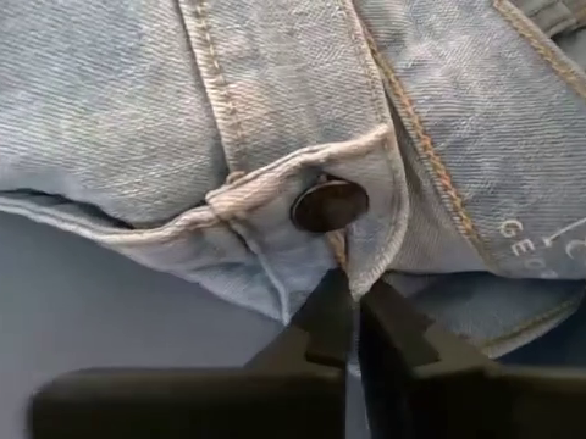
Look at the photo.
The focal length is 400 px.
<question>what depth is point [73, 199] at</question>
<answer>It's 100 millimeters away.</answer>
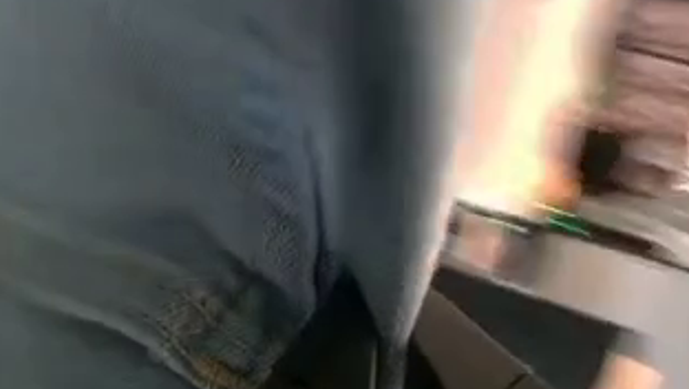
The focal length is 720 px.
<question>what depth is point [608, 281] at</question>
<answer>It's 3148 millimeters away.</answer>
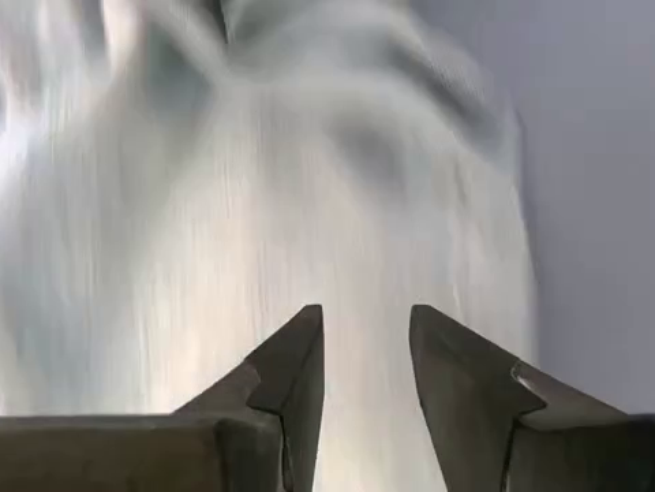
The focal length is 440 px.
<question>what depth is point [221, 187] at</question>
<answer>It's 190 millimeters away.</answer>
